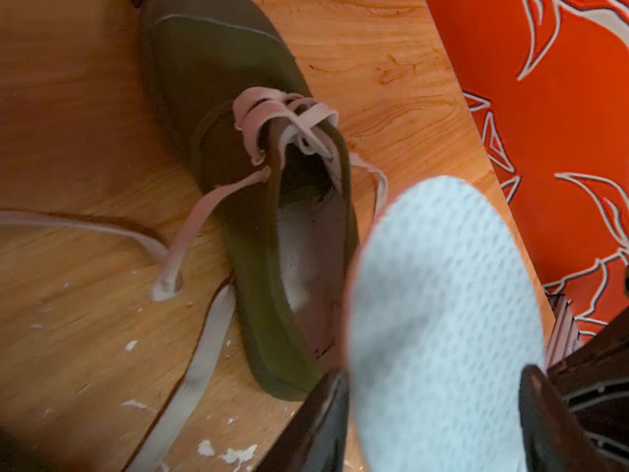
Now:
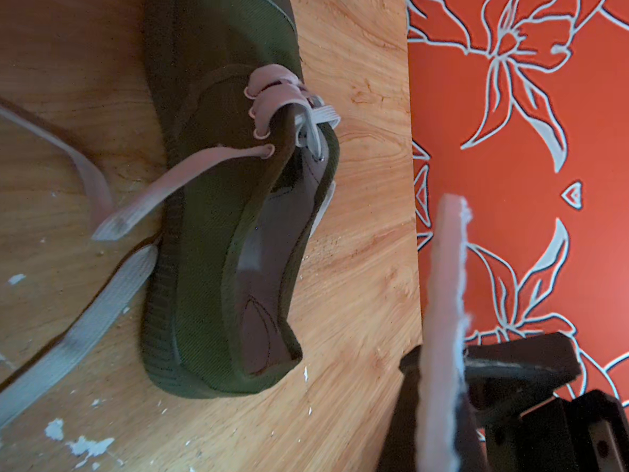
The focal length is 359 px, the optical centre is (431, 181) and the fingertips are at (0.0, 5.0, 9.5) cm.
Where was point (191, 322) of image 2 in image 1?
[268, 341]
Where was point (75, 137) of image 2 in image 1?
[132, 220]
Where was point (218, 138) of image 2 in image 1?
[217, 179]
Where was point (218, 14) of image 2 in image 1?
[196, 64]
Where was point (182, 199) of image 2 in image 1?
[226, 241]
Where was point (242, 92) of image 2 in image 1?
[233, 127]
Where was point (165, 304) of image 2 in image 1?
[247, 331]
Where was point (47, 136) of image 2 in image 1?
[106, 229]
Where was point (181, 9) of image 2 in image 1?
[162, 76]
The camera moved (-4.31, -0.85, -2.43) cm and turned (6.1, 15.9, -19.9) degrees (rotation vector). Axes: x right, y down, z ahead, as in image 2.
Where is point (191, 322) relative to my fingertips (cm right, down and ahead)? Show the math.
In image 1: (268, 341)
Lens distortion: small
With the camera's turn undone = (268, 341) rotated by (-6.1, -15.9, 19.9) degrees = (43, 326)
Disparity in x = 43 - 191 = -148 px
Pixels from centre = 43 - 431 = -388 px
Depth = (focal length * move right - pixels from centre * move ahead) / disparity = (359 * (-4.31) - (-388) * (-2.43)) / (-148) = (-1547.29 - 942.84) / (-148) = -2490.13 / (-148) = 16.8 cm
Right of the camera: about -11.3 cm
Down from the camera: about 6.2 cm
Offset = (right, down, depth) - fingertips = (-11.3, 6.2, 16.8) - (0.0, 5.0, 9.5) = (-11.3, 1.2, 7.3) cm
Between the fingers? no
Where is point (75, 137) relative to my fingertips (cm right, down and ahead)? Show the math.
In image 1: (132, 220)
Lens distortion: small
With the camera's turn undone = (132, 220) rotated by (-6.1, -15.9, 19.9) degrees = (-95, 115)
Disparity in x = -95 - 75 = -170 px
Pixels from centre = -95 - 431 = -526 px
Depth = (focal length * move right - pixels from centre * move ahead) / disparity = (359 * (-4.31) - (-526) * (-2.43)) / (-170) = (-1547.29 - 1278.18) / (-170) = -2825.47 / (-170) = 16.6 cm
Right of the camera: about -16.6 cm
Down from the camera: about -1.9 cm
Offset = (right, down, depth) - fingertips = (-16.6, -1.9, 16.6) - (0.0, 5.0, 9.5) = (-16.6, -6.9, 7.1) cm
Between the fingers? no
